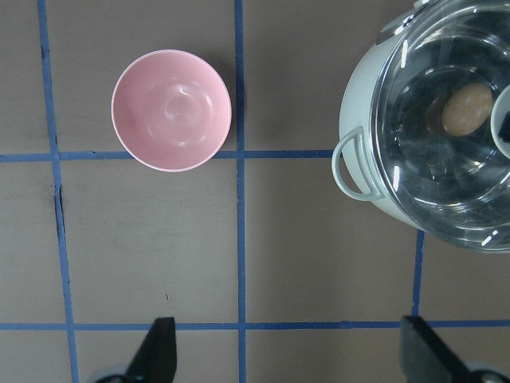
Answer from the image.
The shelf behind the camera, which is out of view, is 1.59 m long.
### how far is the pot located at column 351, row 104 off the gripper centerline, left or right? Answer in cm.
8.9 cm to the right, more or less.

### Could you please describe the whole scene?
A pink bowl and a white pot with a clear lid sit on a grey-brown surface marked with a grid of blue lines. A brownish oval object can be seen through the lid. Dark gripper parts show along the bottom edge of the photo.

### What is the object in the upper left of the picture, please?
It is a pink bowl.

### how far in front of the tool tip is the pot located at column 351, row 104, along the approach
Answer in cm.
It's 25.1 cm.

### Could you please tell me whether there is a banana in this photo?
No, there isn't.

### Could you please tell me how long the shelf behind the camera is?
The shelf behind the camera is 1.59 m long.

